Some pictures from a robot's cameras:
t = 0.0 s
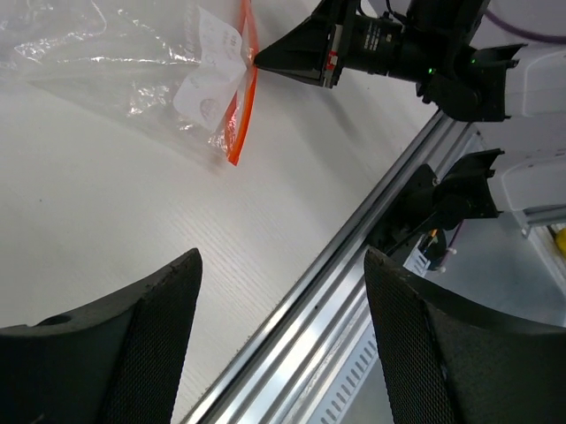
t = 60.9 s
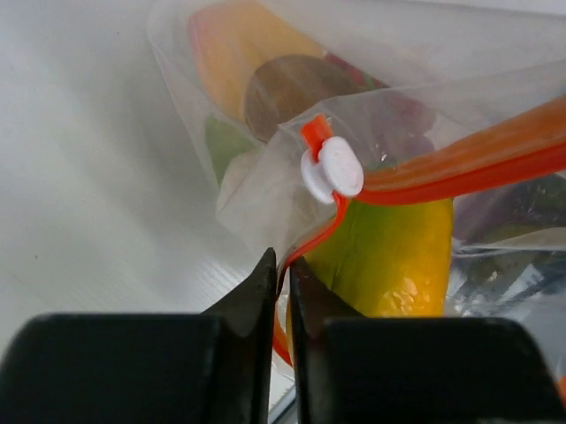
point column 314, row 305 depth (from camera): 8.7 cm
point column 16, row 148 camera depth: 25.1 cm
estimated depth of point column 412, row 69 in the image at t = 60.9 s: 33.7 cm
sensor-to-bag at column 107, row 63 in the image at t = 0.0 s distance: 35.1 cm
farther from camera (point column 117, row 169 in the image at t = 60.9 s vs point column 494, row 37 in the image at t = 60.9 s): Point column 494, row 37 in the image at t = 60.9 s
